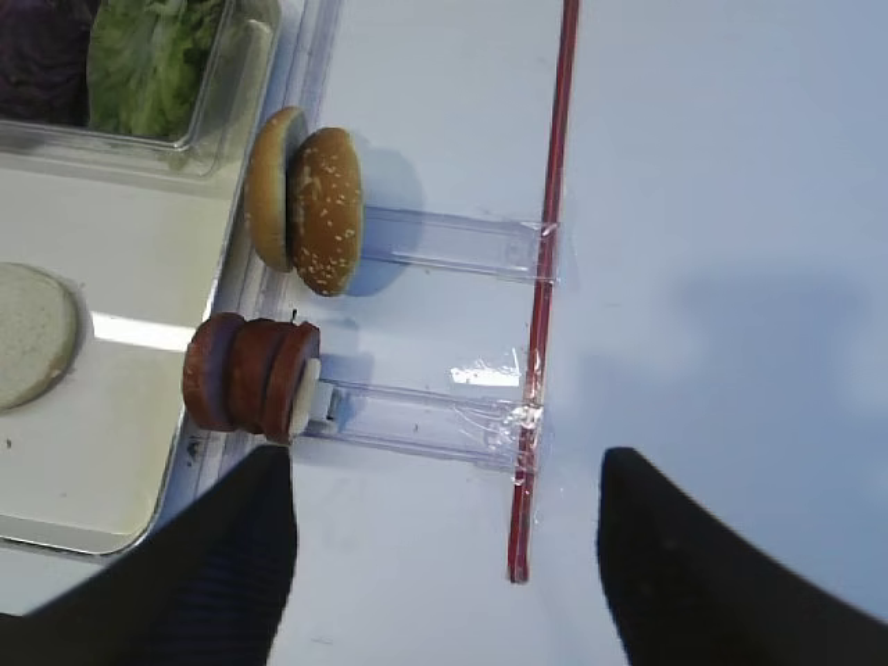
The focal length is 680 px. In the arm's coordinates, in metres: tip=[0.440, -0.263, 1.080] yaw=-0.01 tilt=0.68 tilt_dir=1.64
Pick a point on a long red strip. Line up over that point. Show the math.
Long red strip: pixel (522, 500)
Spot straight below the gripper: (472, 514)
Gap right in the image ≈ 0.028 m
Gap up in the image ≈ 0.008 m
Image right, in the arm's axes = (cos(yaw), sin(yaw)) = (cos(-0.01), sin(-0.01)) = (1.000, -0.010)
Image up, in the arm's axes = (-sin(yaw), cos(yaw)) = (0.010, 1.000)
Move = gap right × image right + gap up × image up = 0.028 × (1.000, -0.010) + 0.008 × (0.010, 1.000) = (0.028, 0.008) m
Target = tip + move = (0.440, -0.263) + (0.028, 0.008) = (0.468, -0.255) m
Distance to move = √(0.028² + 0.008²) = 0.029 m
Lined up already (within 0.02 m)? 0.029 ≥ 0.02, so no
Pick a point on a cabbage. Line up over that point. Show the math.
Cabbage: pixel (149, 47)
Spot straight below the gripper: (472, 514)
Gap right in the image ≈ -0.202 m
Gap up in the image ≈ 0.281 m
Image right, in the arm's axes = (cos(yaw), sin(yaw)) = (cos(-0.01), sin(-0.01)) = (1.000, -0.010)
Image up, in the arm's axes = (-sin(yaw), cos(yaw)) = (0.010, 1.000)
Move = gap right × image right + gap up × image up = -0.202 × (1.000, -0.010) + 0.281 × (0.010, 1.000) = (-0.199, 0.283) m
Target = tip + move = (0.440, -0.263) + (-0.199, 0.283) = (0.241, 0.020) m
Distance to move = √((-0.199)² + 0.283²) = 0.346 m
Lined up already (within 0.02 m)? 0.346 ≥ 0.02, so no
